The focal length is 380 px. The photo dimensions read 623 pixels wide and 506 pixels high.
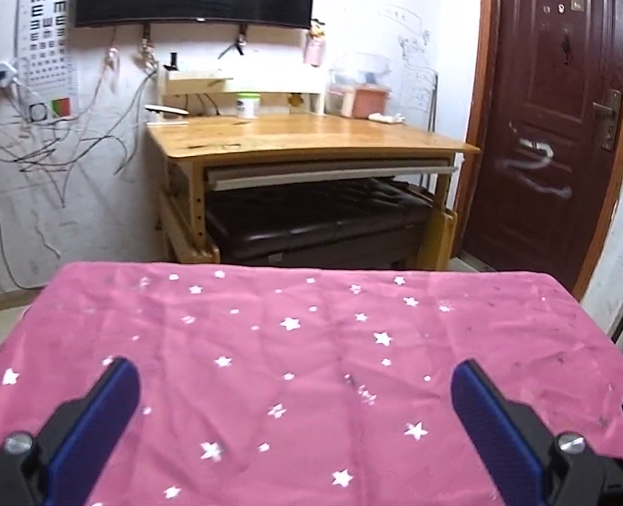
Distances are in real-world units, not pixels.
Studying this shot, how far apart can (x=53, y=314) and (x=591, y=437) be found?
45.7 cm

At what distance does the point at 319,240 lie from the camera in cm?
122.3

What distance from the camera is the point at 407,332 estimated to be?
1.035 ft

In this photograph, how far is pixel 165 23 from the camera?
47.92 inches

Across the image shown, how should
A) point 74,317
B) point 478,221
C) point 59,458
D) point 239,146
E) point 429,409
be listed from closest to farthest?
point 59,458 → point 429,409 → point 74,317 → point 239,146 → point 478,221

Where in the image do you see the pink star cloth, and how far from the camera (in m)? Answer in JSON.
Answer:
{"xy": [288, 428], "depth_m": 0.218}

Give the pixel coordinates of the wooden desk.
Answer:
(308, 129)

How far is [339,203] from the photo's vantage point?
139.3cm

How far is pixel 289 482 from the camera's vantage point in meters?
0.183

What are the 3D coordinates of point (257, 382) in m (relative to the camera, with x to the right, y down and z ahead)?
(-0.037, 0.089, 0.251)

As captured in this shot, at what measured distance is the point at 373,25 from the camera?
1.651m

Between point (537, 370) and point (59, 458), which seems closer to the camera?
point (59, 458)

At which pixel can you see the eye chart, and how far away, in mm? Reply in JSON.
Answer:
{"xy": [46, 32], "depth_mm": 991}

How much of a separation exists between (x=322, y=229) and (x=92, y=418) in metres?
1.150

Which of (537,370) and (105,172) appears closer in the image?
(537,370)

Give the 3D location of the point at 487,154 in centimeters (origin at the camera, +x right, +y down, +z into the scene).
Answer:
(96.0, -53.6, 188.1)

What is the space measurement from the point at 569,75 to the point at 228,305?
1.850 meters

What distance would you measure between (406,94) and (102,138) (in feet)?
5.087

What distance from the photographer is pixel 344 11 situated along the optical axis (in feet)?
5.063

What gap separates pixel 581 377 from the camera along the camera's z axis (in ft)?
0.869
